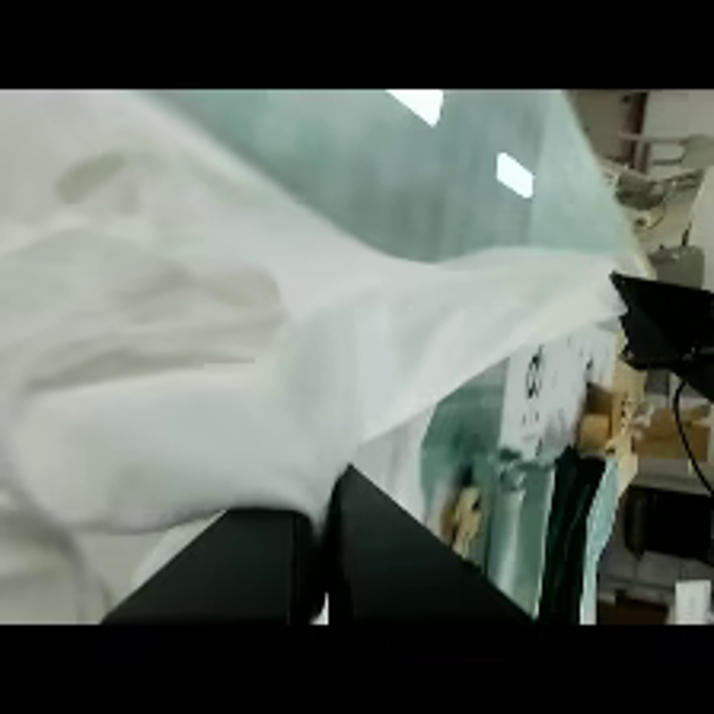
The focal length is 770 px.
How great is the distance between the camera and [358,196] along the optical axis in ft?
1.55

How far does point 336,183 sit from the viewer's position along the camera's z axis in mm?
448

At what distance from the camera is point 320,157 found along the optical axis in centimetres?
43.0

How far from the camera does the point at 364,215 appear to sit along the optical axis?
48.2cm

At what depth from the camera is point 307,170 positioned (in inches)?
16.58

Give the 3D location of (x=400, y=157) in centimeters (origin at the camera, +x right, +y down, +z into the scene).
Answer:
(4.5, -14.2, 51.3)

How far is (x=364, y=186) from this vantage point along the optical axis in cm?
47.7

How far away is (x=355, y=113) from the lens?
0.46 metres

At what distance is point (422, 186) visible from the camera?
54.7cm

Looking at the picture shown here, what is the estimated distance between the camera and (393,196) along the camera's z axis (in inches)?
20.15
